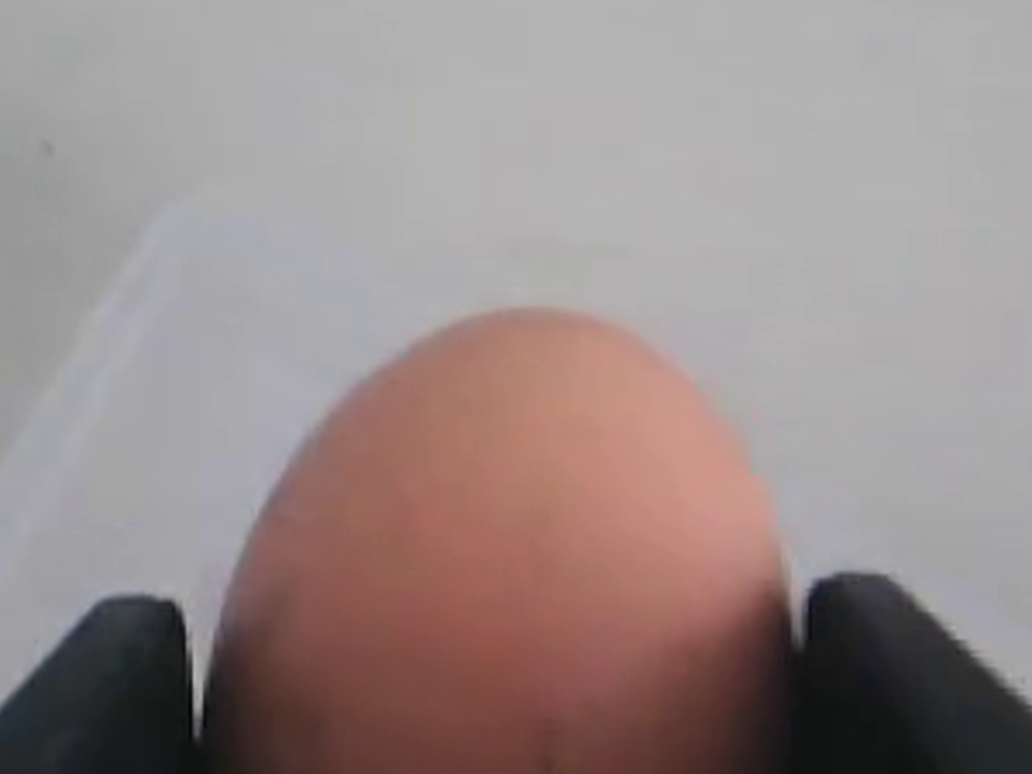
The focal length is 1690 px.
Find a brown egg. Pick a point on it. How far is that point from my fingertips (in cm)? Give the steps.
Where the fingertips would meet: at (491, 721), depth ≈ 12.0 cm
Brown egg: at (500, 672), depth ≈ 10.3 cm
Forward = object depth - fingertip depth = 10.3 - 12.0 = -1.7 cm
Right of the fingertips ≈ 0.0 cm
Down from the fingertips ≈ -0.8 cm
Total distance = √(forward² + right² + down²) = √((-1.7)² + 0.0² + (-0.8)²) = 1.9 cm
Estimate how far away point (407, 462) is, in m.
0.113
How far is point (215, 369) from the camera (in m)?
0.246
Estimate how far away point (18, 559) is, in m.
0.248
